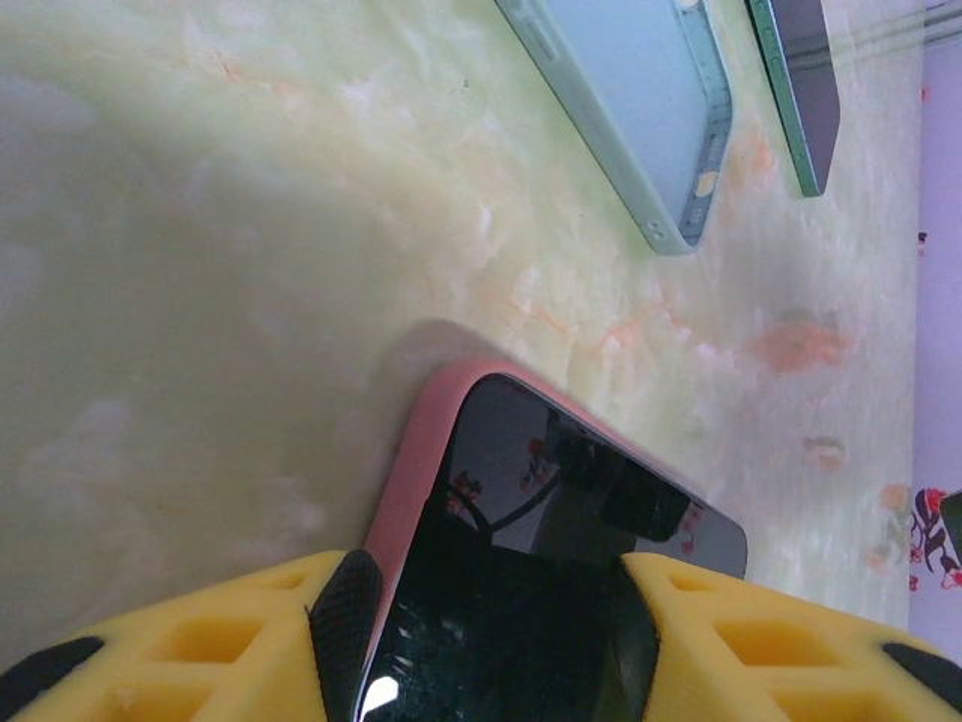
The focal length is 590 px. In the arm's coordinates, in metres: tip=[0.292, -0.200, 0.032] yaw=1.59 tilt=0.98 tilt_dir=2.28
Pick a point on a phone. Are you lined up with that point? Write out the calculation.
Phone: pixel (513, 504)
Going straight down, the gripper lands at: (442, 534)
Offset right in the image ≈ 0.018 m
Offset up in the image ≈ 0.004 m
Image right, in the arm's axes = (cos(yaw), sin(yaw)) = (cos(1.59), sin(1.59)) = (-0.019, 1.000)
Image up, in the arm's axes = (-sin(yaw), cos(yaw)) = (-1.000, -0.019)
Move = offset right × image right + offset up × image up = 0.018 × (-0.019, 1.000) + 0.004 × (-1.000, -0.019) = (-0.004, 0.018) m
New position = tip + move = (0.292, -0.200) + (-0.004, 0.018) = (0.288, -0.182) m
Distance to move = √((-0.004)² + 0.018²) = 0.018 m
Lined up (within 0.02 m)? 0.018 < 0.02, so yes
